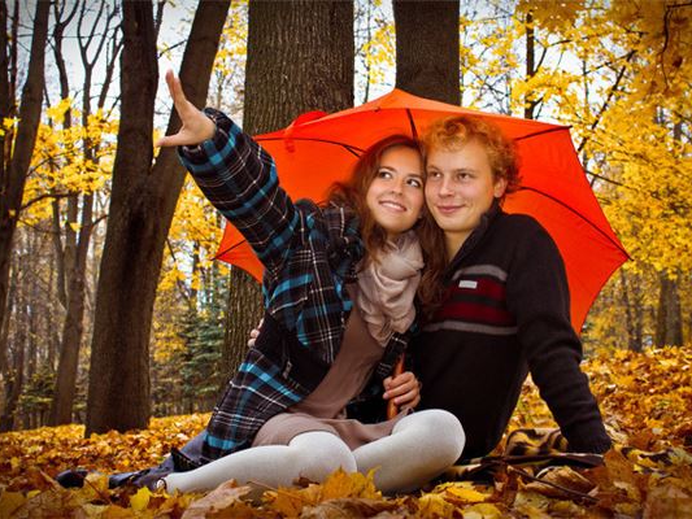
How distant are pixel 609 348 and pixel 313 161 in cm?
2663

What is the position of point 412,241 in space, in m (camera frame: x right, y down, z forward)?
(0.30, -0.08, 2.76)

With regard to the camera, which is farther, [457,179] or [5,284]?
[5,284]

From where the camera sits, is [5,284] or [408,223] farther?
[5,284]

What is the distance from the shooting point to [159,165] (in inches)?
250

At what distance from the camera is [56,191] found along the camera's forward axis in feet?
38.7

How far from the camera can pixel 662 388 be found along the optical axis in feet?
16.7

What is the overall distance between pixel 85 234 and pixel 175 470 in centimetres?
1151

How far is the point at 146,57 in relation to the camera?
6.55 m

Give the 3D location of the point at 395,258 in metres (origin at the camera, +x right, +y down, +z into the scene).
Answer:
(0.21, 0.00, 2.65)

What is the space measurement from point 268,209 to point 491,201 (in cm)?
107

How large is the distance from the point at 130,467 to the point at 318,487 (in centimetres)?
307

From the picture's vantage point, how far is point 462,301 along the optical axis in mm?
2674

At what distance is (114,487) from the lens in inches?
97.5

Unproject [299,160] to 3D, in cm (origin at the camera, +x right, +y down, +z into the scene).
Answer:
(-24, -52, 323)

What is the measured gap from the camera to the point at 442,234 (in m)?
2.87

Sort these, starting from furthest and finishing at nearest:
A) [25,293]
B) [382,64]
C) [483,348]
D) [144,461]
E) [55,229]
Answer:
[25,293] → [55,229] → [382,64] → [144,461] → [483,348]

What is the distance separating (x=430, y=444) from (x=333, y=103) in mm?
2394

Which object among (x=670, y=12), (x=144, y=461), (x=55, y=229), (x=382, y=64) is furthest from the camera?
(x=55, y=229)

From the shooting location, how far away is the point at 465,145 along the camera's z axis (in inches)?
109

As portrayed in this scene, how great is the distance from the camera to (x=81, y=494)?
2207 mm

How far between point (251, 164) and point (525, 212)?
1502mm

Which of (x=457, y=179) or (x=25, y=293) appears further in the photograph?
(x=25, y=293)
